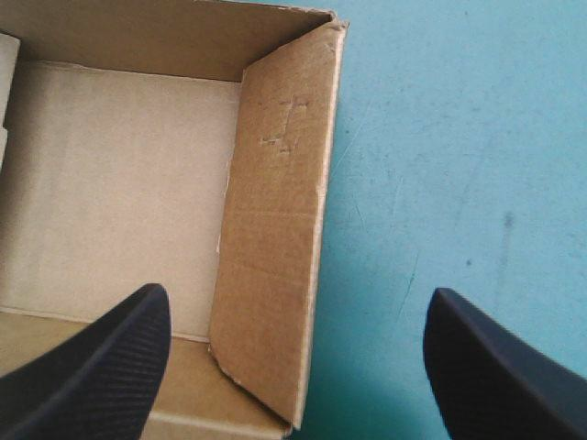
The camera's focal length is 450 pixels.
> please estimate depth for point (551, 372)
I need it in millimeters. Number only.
81
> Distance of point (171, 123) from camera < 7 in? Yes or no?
no
